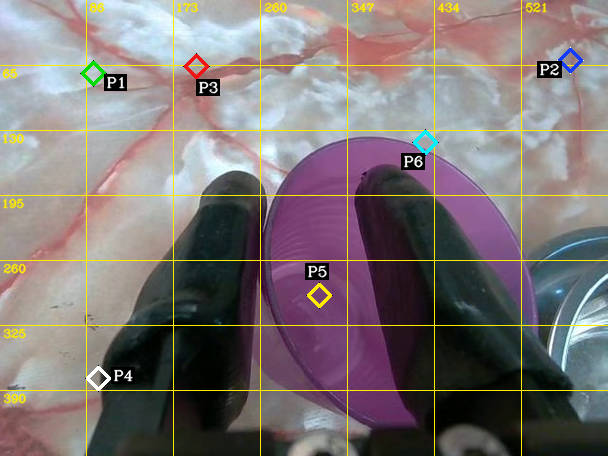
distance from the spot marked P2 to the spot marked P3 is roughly twenty-nine centimetres
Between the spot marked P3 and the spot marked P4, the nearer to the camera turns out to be the spot marked P4.
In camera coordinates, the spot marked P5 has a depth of seventeen centimetres.
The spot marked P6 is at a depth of twenty-three centimetres.
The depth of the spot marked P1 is twenty-two centimetres.
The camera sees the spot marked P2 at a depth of thirty centimetres.
